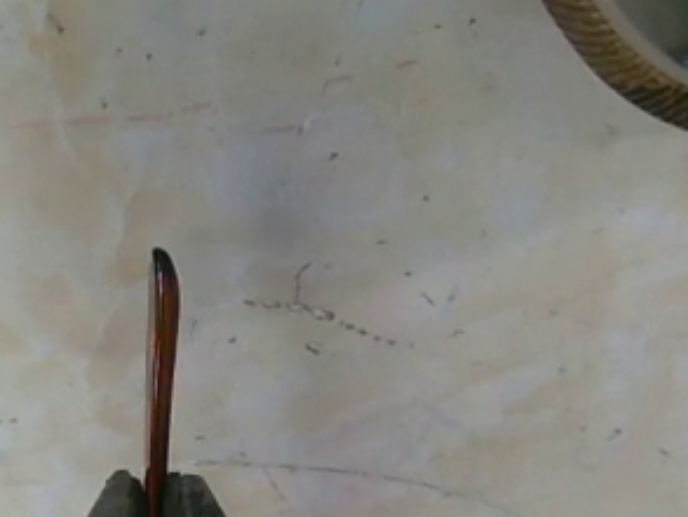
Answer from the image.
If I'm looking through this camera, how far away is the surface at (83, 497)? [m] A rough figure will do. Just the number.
0.18
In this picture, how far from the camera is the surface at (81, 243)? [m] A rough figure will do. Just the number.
0.15
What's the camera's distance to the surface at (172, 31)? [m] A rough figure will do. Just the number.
0.13
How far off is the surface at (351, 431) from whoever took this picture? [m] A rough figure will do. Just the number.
0.19
